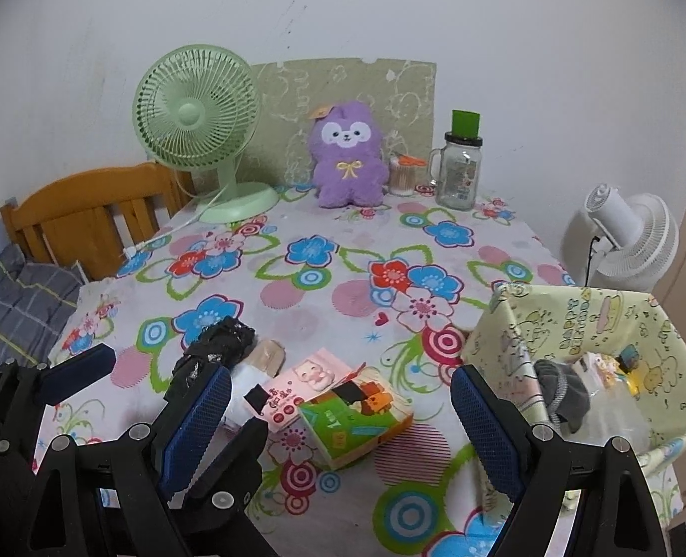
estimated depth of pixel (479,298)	13.6 inches
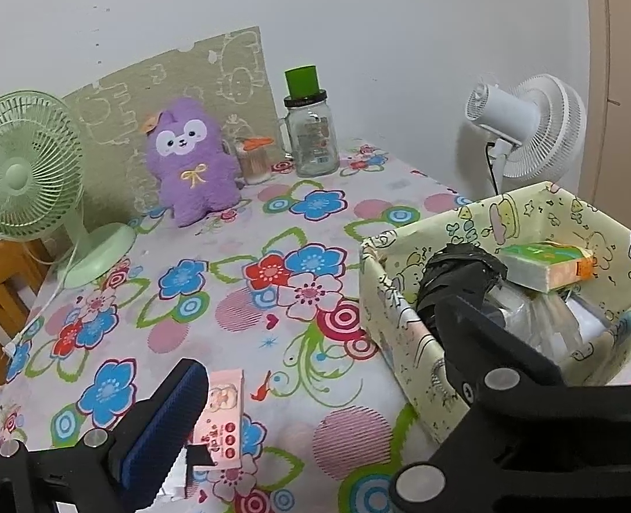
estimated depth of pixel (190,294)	16.2 inches
